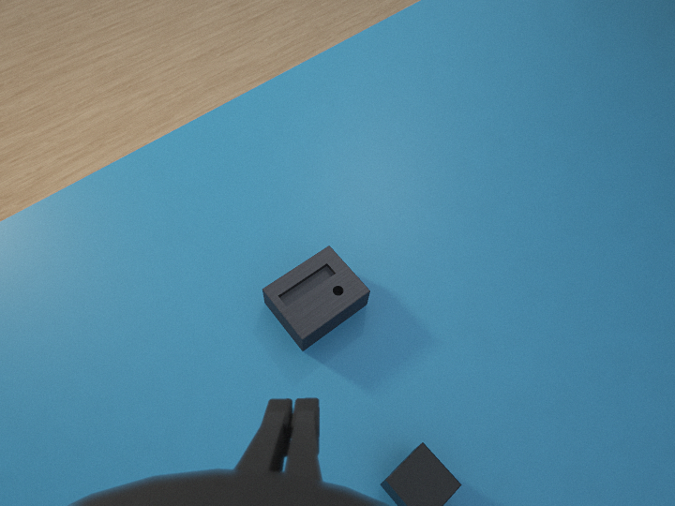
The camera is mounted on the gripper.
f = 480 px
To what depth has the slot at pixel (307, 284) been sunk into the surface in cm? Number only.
0.4
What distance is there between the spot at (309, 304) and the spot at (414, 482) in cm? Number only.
13.4
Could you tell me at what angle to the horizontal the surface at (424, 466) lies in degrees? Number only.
0
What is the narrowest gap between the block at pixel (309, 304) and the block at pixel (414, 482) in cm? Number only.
10.0
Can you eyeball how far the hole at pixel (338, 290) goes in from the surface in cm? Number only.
1.2
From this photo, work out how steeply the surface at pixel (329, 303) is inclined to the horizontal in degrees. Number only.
0
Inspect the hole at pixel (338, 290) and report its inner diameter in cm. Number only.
0.8
